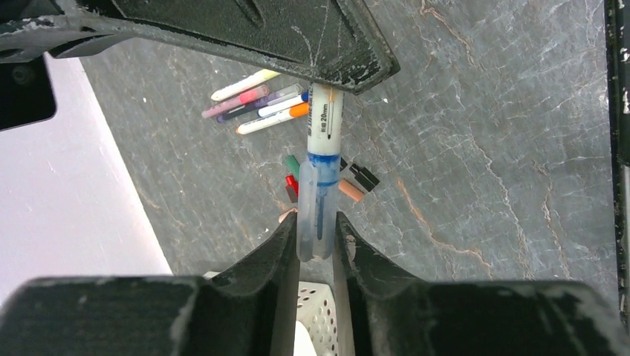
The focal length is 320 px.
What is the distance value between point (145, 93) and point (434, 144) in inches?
17.51

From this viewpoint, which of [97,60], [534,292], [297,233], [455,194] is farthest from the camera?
[97,60]

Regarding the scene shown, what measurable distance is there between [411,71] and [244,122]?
220mm

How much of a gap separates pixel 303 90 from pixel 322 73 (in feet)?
0.887

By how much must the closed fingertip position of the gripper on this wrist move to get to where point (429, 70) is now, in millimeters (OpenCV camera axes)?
(97, -113, 127)

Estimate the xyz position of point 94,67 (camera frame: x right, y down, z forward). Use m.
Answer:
(-0.390, -0.194, 0.549)

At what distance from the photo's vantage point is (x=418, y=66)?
0.919ft

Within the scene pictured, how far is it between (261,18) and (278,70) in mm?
14

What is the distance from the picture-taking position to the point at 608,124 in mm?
228

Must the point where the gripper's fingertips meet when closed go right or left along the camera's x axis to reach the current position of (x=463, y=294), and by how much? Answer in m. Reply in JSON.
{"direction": "right", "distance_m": 0.017}

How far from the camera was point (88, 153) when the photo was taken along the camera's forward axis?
589mm

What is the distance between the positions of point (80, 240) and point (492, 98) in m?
0.668

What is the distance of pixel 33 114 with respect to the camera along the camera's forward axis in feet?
0.487

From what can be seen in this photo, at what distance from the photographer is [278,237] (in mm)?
108

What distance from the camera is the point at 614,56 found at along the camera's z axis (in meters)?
0.214

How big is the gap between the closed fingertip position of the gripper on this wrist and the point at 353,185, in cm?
21.1

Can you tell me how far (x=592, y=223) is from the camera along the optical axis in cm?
25.4

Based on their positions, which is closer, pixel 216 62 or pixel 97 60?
pixel 216 62

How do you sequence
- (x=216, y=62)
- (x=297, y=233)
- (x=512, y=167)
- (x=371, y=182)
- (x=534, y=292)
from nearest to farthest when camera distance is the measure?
1. (x=534, y=292)
2. (x=297, y=233)
3. (x=512, y=167)
4. (x=371, y=182)
5. (x=216, y=62)

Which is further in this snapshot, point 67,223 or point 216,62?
point 67,223

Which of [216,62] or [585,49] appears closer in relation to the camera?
[585,49]

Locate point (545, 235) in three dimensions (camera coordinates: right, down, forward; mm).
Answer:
(195, 49, 274)

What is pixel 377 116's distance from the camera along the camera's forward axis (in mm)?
315

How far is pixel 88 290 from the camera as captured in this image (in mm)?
33

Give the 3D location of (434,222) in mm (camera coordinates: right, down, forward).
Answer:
(116, 44, 324)

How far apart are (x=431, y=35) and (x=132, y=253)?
0.653 metres

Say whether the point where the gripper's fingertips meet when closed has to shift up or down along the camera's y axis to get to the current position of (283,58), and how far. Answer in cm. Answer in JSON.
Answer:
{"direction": "up", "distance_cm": 5.2}
